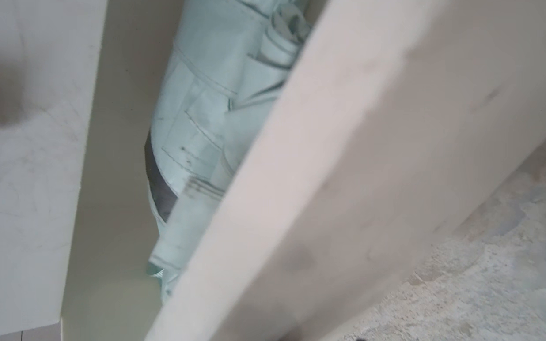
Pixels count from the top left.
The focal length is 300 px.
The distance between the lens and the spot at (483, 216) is 5.5 inches.
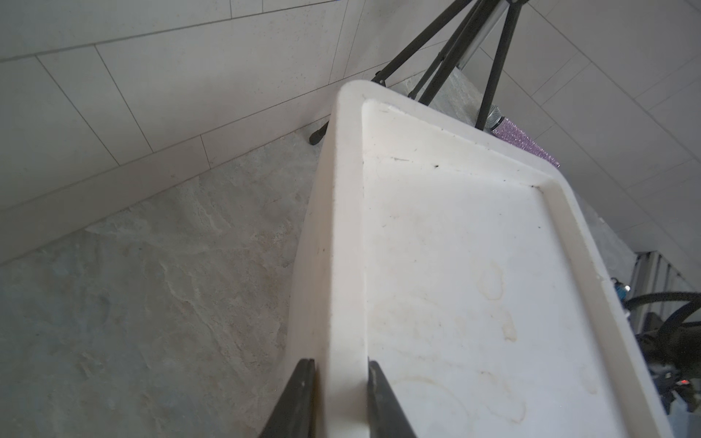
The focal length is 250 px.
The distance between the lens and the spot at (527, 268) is 6.2 inches.
